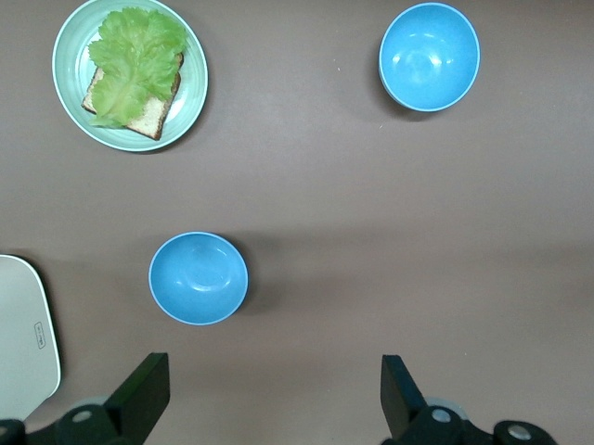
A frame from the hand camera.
<question>Distance of the white flat-sided appliance seen at (25,335) from the lens? No need to be exact.</question>
<answer>around 481 millimetres</answer>
<question>Can you tell how far point (138,94) is from the camera? No need to be exact.</question>
<answer>around 468 millimetres</answer>
<question>Work out how far point (58,184) is from the camera's viewpoint. No need to be exact.</question>
<answer>around 512 millimetres</answer>
<question>How far does the white flat-sided appliance seen at (25,335) sit from point (507,297)? No need to be exact.</question>
<answer>around 718 millimetres</answer>
<question>Give me the range from the camera to point (507,297). No need to be exact.</question>
<answer>around 585 millimetres</answer>
